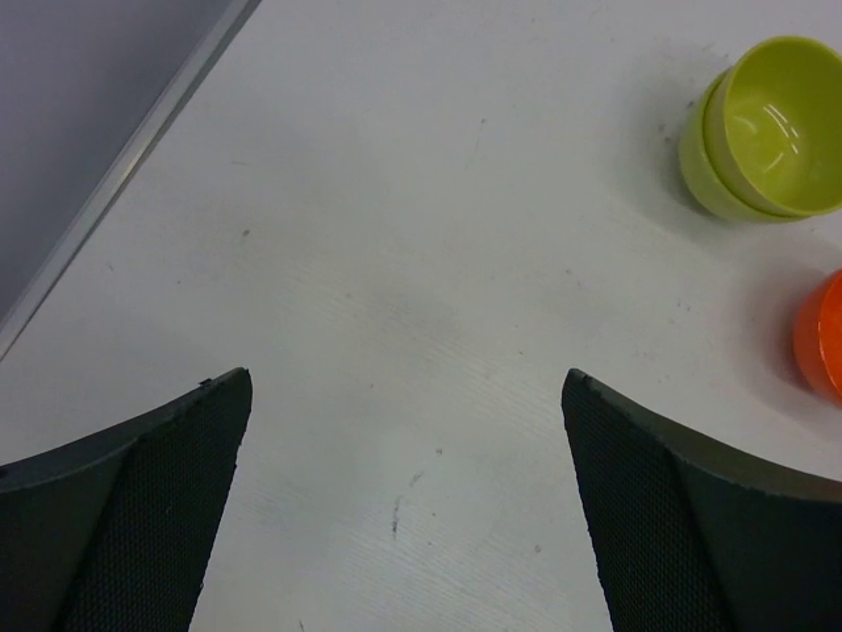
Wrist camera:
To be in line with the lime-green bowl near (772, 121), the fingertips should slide 0.254 metres to the right.
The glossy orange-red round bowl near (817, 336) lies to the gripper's right.
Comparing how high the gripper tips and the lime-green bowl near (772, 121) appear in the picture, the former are lower.
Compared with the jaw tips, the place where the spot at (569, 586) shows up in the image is lower.
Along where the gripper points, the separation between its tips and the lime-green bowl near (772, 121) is 0.262 metres.
